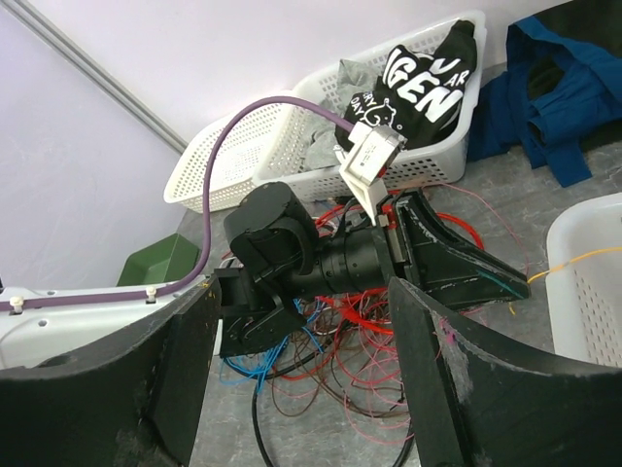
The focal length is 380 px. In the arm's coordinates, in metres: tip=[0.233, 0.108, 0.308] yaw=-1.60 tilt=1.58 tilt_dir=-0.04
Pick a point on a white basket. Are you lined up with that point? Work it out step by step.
White basket: at (584, 292)
Where the gripper would land if lowered vertically: (498, 439)
Error right in the picture ≈ 0.106 m
Error up in the picture ≈ 0.071 m
Picture right, in the arm's axes = (cos(yaw), sin(yaw)) = (cos(-1.60), sin(-1.60)) = (-0.029, -1.000)
Picture up, in the arm's axes = (-sin(yaw), cos(yaw)) = (1.000, -0.029)
Move = error right × picture right + error up × picture up = 0.106 × (-0.029, -1.000) + 0.071 × (1.000, -0.029) = (0.068, -0.108) m
Target = tip + move = (0.233, 0.108) + (0.068, -0.108) = (0.301, 0.000) m
Length of the move = √(0.068² + (-0.108)²) = 0.128 m
Lined up (within 0.02 m)? 0.128 ≥ 0.02, so no
